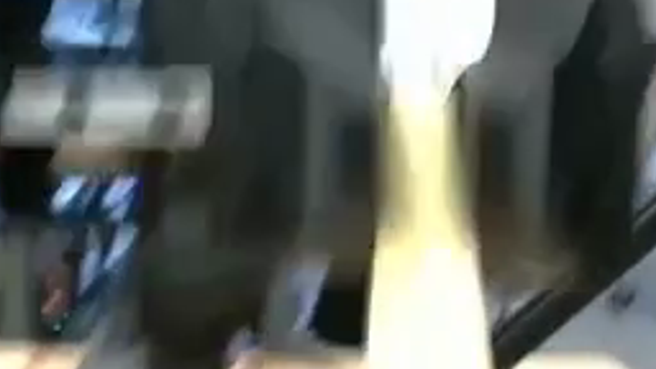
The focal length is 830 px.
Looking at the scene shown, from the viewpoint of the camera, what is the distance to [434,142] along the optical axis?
0.374ft

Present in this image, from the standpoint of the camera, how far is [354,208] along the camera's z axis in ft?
0.393

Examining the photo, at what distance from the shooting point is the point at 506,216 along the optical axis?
113 millimetres

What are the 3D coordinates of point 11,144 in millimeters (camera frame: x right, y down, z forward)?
(-66, -8, 176)

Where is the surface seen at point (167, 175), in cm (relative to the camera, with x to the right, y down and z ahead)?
(-3.5, -0.2, 18.2)

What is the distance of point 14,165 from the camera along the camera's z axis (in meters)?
0.183

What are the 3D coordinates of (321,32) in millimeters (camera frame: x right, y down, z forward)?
(-1, -25, 141)

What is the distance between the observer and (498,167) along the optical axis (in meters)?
0.113

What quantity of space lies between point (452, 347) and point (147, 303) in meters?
0.412

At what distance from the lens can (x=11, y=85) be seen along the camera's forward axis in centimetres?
17.6

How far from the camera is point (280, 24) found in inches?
5.74

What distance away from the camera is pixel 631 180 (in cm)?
15.0

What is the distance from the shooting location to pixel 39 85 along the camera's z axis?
175 millimetres
